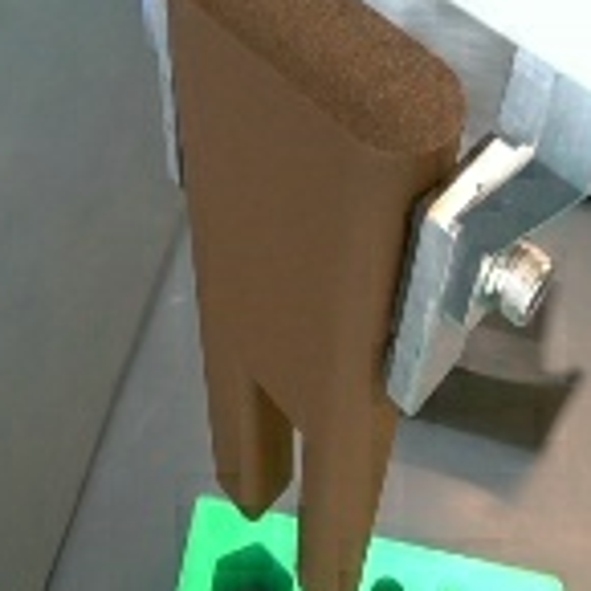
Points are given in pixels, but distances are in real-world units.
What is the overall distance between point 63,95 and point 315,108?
0.447 meters

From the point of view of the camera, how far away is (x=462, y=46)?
24.87 inches

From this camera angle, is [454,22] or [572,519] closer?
[572,519]

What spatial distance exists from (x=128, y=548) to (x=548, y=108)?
399 millimetres

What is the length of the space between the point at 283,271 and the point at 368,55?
41 mm

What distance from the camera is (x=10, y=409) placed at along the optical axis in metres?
0.416

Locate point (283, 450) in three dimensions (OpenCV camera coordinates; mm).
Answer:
(-4, 41, 220)

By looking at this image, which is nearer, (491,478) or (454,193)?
(454,193)

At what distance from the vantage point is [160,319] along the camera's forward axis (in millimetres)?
536

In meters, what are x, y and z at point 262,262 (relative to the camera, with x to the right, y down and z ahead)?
(-0.008, -0.006, 0.151)

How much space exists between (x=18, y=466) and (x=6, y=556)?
4.5 centimetres

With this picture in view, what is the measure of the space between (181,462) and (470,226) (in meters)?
0.395

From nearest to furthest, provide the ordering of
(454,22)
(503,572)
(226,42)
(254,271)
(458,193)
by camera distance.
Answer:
(458,193), (226,42), (254,271), (503,572), (454,22)

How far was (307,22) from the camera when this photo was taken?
4.98 inches

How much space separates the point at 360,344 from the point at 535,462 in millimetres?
391

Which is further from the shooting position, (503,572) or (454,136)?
(503,572)

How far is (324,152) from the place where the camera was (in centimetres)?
11.9

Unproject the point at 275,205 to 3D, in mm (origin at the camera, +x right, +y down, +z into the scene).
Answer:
(-4, -14, 137)

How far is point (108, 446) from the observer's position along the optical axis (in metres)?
0.472

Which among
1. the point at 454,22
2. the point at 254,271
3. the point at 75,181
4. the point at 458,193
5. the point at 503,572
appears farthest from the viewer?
the point at 454,22

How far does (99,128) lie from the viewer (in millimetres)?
532

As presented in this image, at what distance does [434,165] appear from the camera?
11.0cm

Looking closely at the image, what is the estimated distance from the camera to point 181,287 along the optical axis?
555 mm
